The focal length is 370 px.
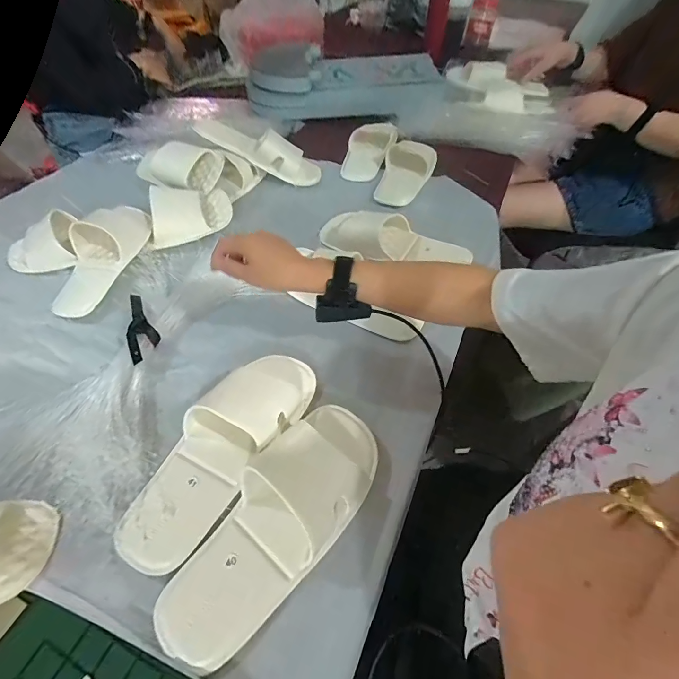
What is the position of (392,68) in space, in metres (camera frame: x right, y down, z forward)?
(0.171, -0.869, 1.184)

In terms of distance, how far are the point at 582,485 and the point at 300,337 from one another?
1.325 ft

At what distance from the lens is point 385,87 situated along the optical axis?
102.3 centimetres

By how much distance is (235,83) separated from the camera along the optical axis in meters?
1.268

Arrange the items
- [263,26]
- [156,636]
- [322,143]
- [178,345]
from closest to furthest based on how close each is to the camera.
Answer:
[156,636]
[178,345]
[322,143]
[263,26]

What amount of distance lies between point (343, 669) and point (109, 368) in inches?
17.52

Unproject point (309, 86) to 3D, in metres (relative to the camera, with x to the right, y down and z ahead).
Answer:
(-0.084, -0.721, 1.049)

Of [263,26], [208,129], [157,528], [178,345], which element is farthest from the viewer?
[263,26]

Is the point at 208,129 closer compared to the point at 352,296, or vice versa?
the point at 352,296

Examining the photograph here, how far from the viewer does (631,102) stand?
0.858m

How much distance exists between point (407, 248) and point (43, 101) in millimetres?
1151

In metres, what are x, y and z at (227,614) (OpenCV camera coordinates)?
(-0.104, 0.254, 0.341)

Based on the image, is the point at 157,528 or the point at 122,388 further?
the point at 122,388

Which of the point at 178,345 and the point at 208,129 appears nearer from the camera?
the point at 178,345

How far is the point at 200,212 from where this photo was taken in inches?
27.00

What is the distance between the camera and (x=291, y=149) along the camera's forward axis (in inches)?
34.03

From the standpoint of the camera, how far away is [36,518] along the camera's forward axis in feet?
1.276

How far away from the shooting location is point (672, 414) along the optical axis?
0.662 feet

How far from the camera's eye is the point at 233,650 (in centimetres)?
32.6

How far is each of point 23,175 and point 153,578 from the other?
2.609 meters

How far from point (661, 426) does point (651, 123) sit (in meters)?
0.957

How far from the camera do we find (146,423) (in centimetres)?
45.6

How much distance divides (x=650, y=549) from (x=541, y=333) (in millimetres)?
304
